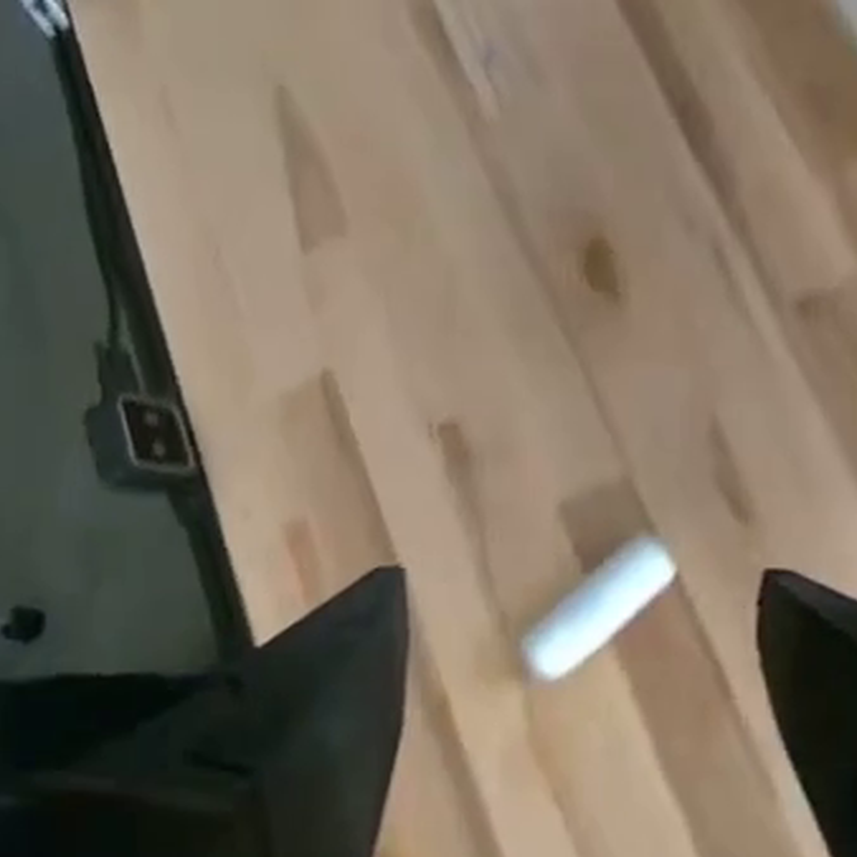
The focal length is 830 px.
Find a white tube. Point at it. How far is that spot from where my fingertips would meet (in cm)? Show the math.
Where the fingertips would meet: at (597, 597), depth ≈ 10.9 cm
White tube: at (635, 574), depth ≈ 37.1 cm
Ahead = object depth − fingertip depth = 37.1 − 10.9 = 26.2 cm
Right of the fingertips ≈ 4.2 cm
Down from the fingertips ≈ 3.4 cm
Total distance = √(ahead² + right² + down²) = √(26.2² + 4.2² + 3.4²) = 26.8 cm
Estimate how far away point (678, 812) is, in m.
0.375
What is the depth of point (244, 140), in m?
0.499
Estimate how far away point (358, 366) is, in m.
0.454
